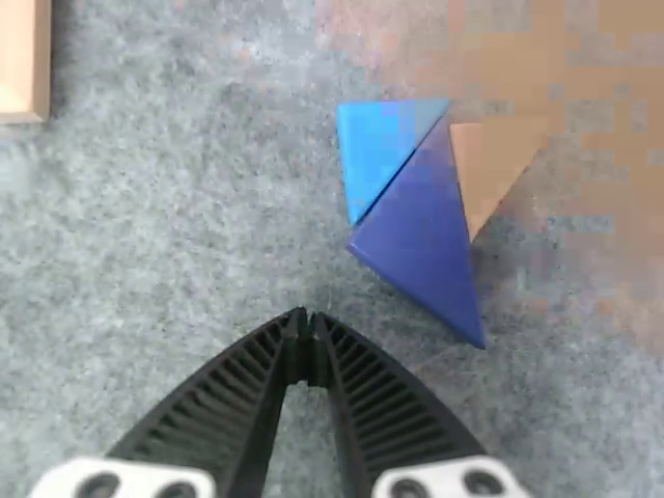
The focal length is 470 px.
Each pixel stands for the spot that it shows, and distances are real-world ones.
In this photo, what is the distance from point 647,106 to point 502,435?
0.372 ft

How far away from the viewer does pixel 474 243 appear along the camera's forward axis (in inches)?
5.59

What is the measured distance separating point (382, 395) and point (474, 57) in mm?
107

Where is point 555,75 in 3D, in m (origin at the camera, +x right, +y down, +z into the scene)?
(0.067, -0.055, 0.148)

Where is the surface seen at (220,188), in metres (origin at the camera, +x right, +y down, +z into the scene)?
(-0.035, -0.018, 0.136)

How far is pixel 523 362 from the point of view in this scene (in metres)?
0.14

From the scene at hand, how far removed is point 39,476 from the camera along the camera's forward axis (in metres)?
0.12

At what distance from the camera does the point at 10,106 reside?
12.4 cm

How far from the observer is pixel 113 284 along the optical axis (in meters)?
0.13

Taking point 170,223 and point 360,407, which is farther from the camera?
point 170,223

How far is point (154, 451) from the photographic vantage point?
8.0 cm

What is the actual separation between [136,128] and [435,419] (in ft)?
0.37

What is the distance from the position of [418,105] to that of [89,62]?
0.10 metres

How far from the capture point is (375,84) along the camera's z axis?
14.2cm

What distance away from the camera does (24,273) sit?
0.423 ft

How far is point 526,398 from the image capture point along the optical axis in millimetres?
140

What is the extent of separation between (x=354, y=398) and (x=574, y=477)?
8.7cm

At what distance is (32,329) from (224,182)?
66 millimetres

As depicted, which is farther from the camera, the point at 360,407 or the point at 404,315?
the point at 404,315

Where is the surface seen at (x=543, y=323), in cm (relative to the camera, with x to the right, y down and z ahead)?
(6.1, 2.2, 14.2)

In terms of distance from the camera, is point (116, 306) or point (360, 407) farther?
point (116, 306)
